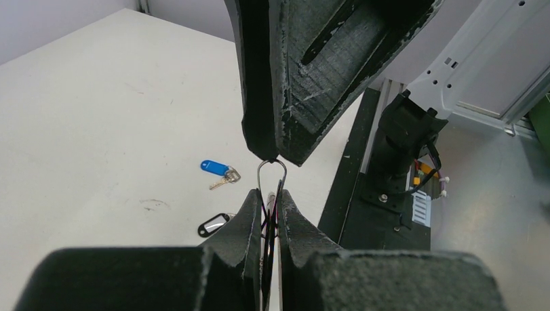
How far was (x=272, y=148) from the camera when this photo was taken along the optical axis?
5.59 inches

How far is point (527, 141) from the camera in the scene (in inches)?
25.41

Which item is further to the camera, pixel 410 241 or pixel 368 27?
pixel 410 241

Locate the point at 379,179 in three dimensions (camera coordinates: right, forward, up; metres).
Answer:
(0.180, 0.506, -0.041)

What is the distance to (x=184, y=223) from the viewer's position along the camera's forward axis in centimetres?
41.1

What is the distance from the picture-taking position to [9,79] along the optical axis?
1.855 feet

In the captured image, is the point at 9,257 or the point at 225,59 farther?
the point at 225,59

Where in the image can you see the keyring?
(260,179)

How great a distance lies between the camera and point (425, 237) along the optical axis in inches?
17.59

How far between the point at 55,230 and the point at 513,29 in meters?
0.622

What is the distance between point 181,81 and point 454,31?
0.596 meters

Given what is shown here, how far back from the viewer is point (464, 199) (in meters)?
0.510

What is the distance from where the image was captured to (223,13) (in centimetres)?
76.2

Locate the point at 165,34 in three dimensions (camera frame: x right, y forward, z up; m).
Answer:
(-0.278, 0.751, 0.309)

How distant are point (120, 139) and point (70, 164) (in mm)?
83

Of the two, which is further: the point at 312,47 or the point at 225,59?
the point at 225,59

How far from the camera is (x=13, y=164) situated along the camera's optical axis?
0.438 m

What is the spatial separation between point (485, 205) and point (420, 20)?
1.729 ft
